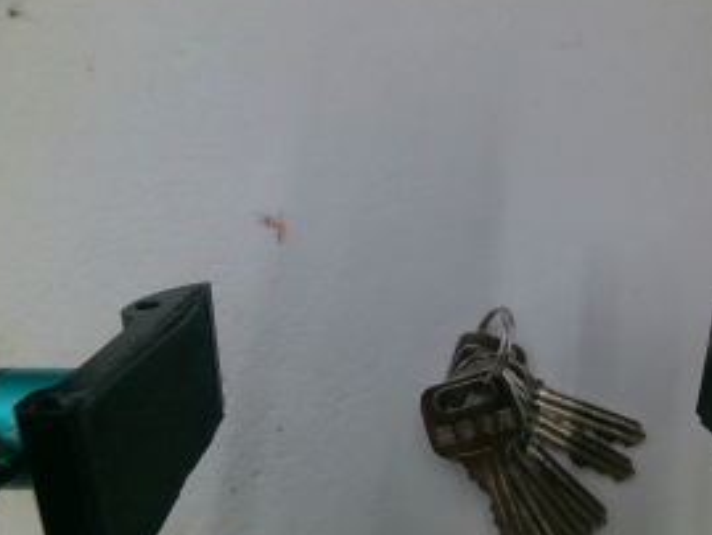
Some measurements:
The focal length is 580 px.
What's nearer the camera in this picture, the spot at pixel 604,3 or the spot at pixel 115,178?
the spot at pixel 604,3
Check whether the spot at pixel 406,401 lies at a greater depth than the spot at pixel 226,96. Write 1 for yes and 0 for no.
0
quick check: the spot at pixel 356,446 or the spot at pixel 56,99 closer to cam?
the spot at pixel 356,446
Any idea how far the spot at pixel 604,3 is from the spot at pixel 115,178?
approx. 6.4 inches
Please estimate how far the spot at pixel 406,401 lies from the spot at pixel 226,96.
approx. 4.5 inches
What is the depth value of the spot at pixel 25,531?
approx. 7.0 inches
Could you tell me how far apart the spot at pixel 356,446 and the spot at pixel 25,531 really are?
approx. 4.2 inches
